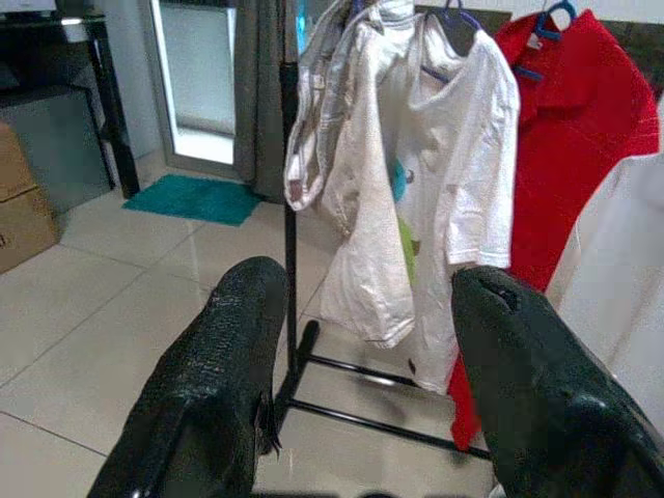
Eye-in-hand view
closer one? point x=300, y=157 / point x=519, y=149 Point x=519, y=149.
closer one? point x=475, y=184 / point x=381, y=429 Point x=475, y=184.
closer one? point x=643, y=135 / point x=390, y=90 Point x=643, y=135.
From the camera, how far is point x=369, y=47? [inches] 18.9 inches.
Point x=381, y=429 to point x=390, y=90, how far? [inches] 28.2 inches.
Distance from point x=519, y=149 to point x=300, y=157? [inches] 12.7 inches.
